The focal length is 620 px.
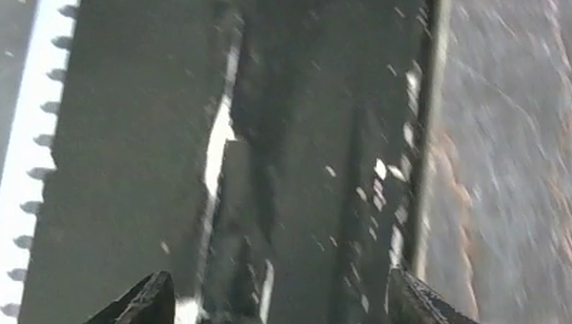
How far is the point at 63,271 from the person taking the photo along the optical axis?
0.19 meters

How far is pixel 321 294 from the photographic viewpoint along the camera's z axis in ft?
0.61

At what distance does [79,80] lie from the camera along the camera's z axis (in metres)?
0.20

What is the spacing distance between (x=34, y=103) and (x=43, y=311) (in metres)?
0.07

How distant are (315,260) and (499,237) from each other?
5.8cm

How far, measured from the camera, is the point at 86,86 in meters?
0.20

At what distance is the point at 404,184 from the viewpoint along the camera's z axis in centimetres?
19.6

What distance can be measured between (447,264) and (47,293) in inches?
4.85

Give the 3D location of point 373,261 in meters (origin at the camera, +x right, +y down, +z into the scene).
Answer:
(0.027, 0.031, 0.189)

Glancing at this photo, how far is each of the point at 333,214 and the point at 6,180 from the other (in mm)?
104

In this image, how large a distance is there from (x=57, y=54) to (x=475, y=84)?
136mm

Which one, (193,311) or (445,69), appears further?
(445,69)

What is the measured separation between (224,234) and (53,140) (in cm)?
6.2

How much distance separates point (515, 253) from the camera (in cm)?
19.1

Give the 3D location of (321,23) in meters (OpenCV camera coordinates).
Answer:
(0.012, -0.045, 0.206)

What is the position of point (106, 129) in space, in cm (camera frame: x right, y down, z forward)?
(-5.7, -1.0, 19.7)

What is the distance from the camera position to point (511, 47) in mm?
207

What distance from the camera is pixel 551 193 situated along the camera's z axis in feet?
0.64

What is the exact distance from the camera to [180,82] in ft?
0.66
